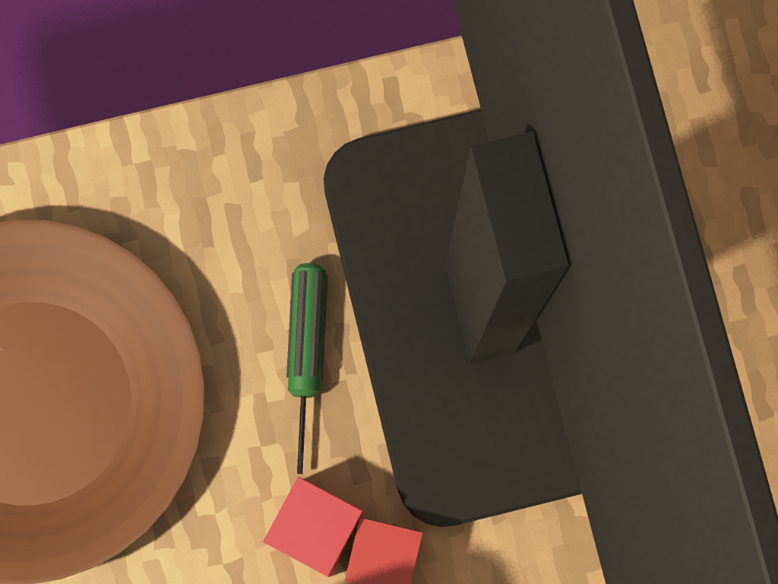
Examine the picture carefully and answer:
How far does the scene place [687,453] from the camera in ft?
1.687

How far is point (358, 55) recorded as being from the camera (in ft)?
5.805

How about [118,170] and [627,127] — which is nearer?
[627,127]

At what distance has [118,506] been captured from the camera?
35.40 inches

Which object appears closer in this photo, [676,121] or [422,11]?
[676,121]

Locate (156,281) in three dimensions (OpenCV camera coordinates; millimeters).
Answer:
(-126, -6, 908)

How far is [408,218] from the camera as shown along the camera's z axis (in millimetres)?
929

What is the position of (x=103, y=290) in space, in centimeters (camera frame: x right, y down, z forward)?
(-15.6, -0.1, 92.0)

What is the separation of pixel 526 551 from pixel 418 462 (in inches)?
2.99

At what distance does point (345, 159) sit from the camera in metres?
0.934

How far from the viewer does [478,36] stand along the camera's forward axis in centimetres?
76.3

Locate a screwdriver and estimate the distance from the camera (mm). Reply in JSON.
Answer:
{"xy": [306, 339], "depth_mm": 909}

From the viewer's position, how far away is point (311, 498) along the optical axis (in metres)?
0.876

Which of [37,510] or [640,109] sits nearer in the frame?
[640,109]

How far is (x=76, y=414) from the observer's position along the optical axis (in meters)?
0.917

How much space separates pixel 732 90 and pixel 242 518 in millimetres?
364

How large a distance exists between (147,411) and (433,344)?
15.9 cm

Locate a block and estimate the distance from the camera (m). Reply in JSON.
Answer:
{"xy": [313, 527], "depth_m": 0.873}

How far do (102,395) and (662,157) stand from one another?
0.515 m
